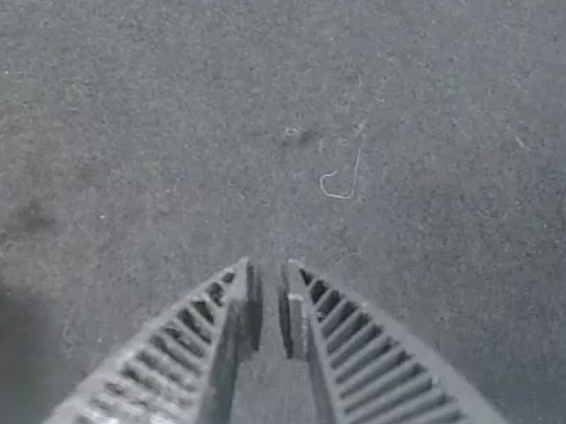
- Judge whether the black table at <508, 82> lies more than 400 mm away from the camera. (yes/no)
- No.
- Distance, the spot at <221, 89> to the black table at <508, 82>? Use a full sentence.
- The Euclidean distance from the spot at <221, 89> to the black table at <508, 82> measures 90 mm.
- Is the distance from the camera to the spot at <316, 295> greater than the distance to the spot at <161, 139>? (yes/no)
- No.
- Need the closer of the spot at <221, 89> and the spot at <408, 308> to the camera. Use a full sentence.
- The spot at <221, 89> and the spot at <408, 308> differ in depth, and the closer of them is the spot at <408, 308>.
- Estimate the camera's range to the spot at <532, 35>. Use a full sentence.
- In this image, the depth of the spot at <532, 35> is roughly 190 mm.
